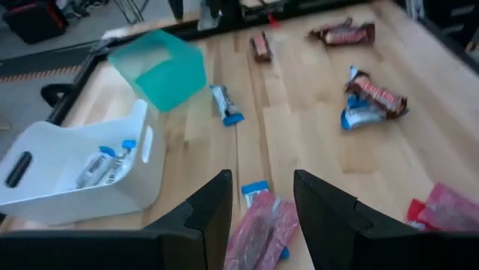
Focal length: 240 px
Operator: please estimate depth for the pink packet
(in millimetres)
Robot: About 262 mm
